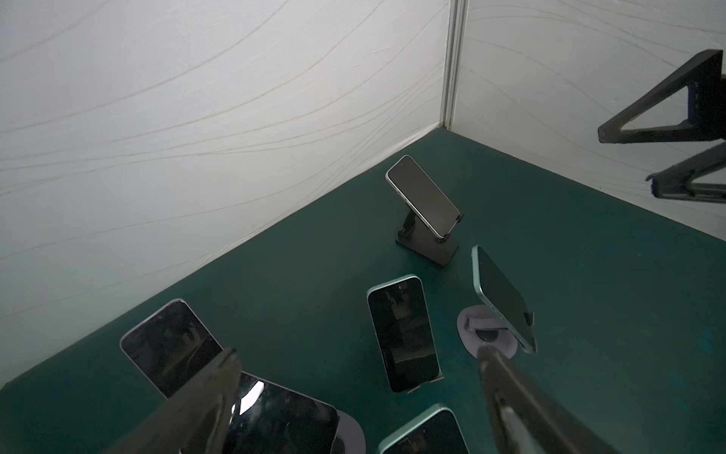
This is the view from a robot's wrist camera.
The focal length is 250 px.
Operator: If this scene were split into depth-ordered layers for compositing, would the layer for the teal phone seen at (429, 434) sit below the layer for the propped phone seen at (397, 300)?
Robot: no
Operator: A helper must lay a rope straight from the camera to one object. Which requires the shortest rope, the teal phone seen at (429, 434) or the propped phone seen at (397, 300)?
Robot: the teal phone
